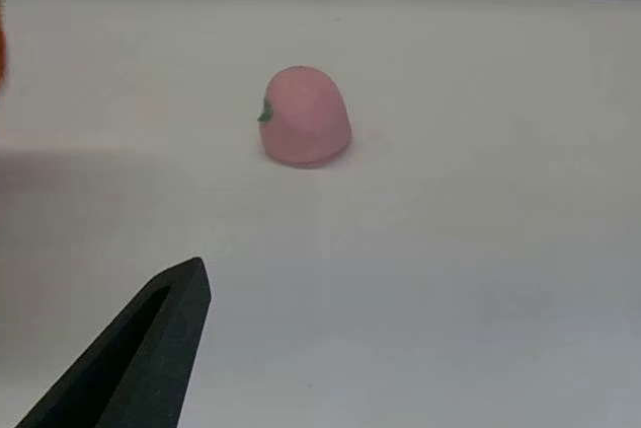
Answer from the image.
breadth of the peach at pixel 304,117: 0.062 m.
